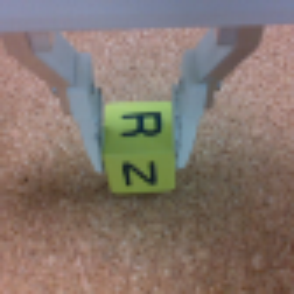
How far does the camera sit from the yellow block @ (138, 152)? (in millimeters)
175
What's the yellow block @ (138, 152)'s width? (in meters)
0.032
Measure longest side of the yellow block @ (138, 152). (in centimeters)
4.6
